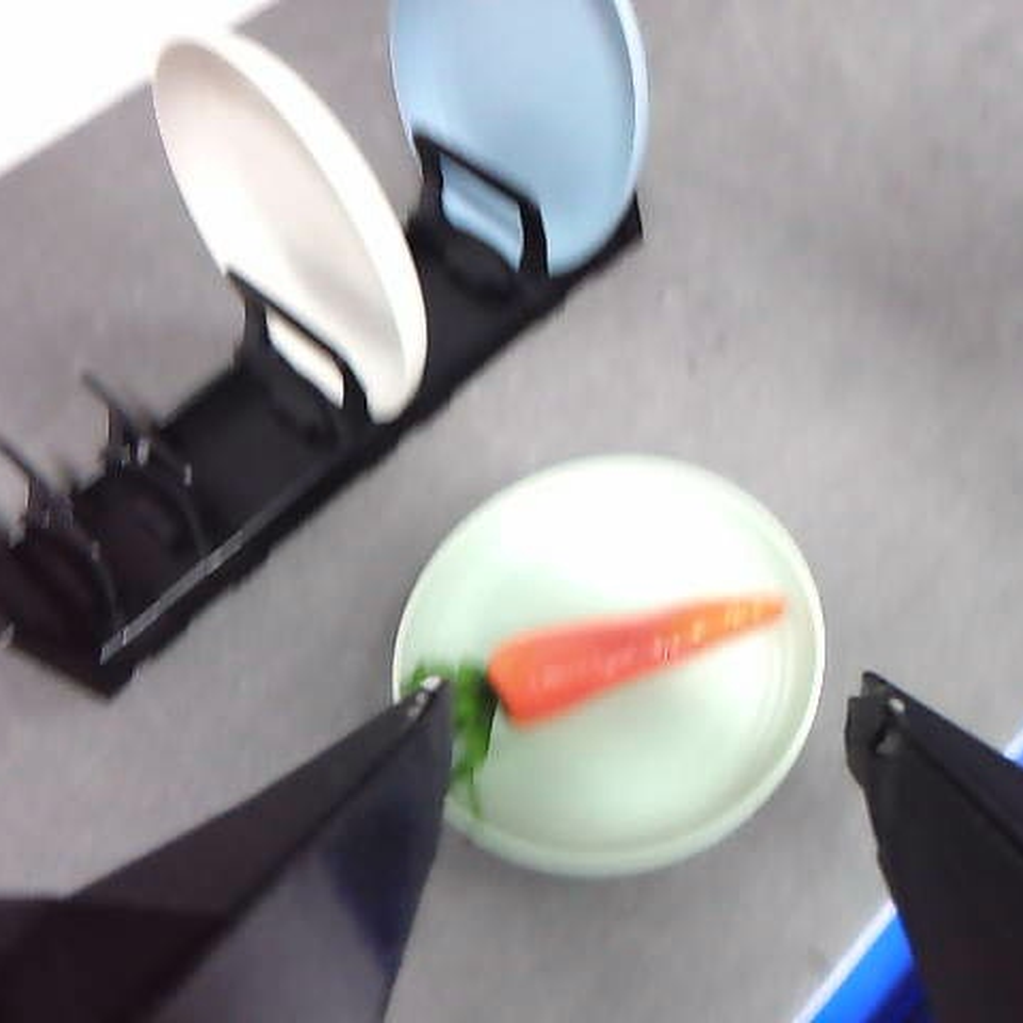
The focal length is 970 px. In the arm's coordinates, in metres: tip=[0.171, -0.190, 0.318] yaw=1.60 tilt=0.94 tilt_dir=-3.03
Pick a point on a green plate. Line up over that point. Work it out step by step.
Green plate: pixel (691, 747)
Where the gripper would land: (749, 1002)
Offset right in the image ≈ -0.020 m
Offset up in the image ≈ 0.105 m
Image right, in the arm's axes = (cos(yaw), sin(yaw)) = (cos(1.60), sin(1.60)) = (-0.029, 1.000)
Image up, in the arm's axes = (-sin(yaw), cos(yaw)) = (-1.000, -0.029)
Move = offset right × image right + offset up × image up = -0.020 × (-0.029, 1.000) + 0.105 × (-1.000, -0.029) = (-0.104, -0.023) m
Goal = tip + move = (0.171, -0.190) + (-0.104, -0.023) = (0.067, -0.213) m
Length of the move = √((-0.104)² + (-0.023)²) = 0.107 m
Already lined up (within 0.02 m)? 0.107 ≥ 0.02, so no
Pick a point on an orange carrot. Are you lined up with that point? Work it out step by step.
Orange carrot: pixel (627, 646)
Where the gripper would land: (749, 1002)
Offset right in the image ≈ -0.047 m
Offset up in the image ≈ 0.145 m
Image right, in the arm's axes = (cos(yaw), sin(yaw)) = (cos(1.60), sin(1.60)) = (-0.029, 1.000)
Image up, in the arm's axes = (-sin(yaw), cos(yaw)) = (-1.000, -0.029)
Move = offset right × image right + offset up × image up = -0.047 × (-0.029, 1.000) + 0.145 × (-1.000, -0.029) = (-0.144, -0.051) m
Goal = tip + move = (0.171, -0.190) + (-0.144, -0.051) = (0.027, -0.241) m
Length of the move = √((-0.144)² + (-0.051)²) = 0.153 m
Lined up (within 0.02 m)? 0.153 ≥ 0.02, so no
